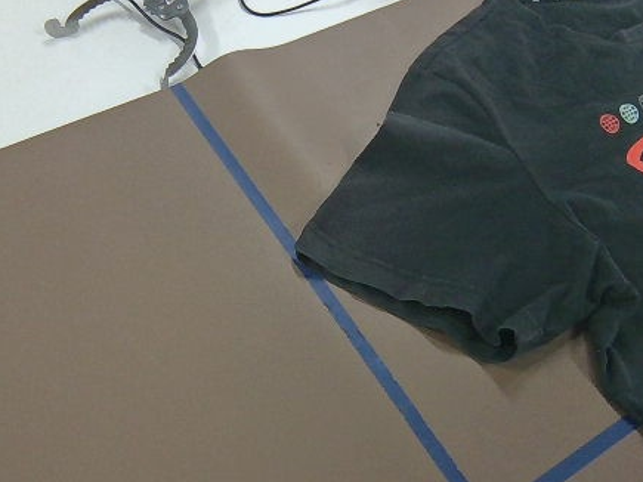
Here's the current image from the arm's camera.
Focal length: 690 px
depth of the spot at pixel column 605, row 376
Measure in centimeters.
Close to 44 centimetres.
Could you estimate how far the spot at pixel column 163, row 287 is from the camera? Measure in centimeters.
The depth is 46 centimetres.
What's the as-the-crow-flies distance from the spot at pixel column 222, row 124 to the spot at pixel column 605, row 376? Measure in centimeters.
Somewhere around 33 centimetres.
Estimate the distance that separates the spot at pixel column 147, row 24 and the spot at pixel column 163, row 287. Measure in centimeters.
Roughly 41 centimetres in a straight line.
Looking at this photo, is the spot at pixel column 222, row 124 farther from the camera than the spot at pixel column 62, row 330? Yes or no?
Yes
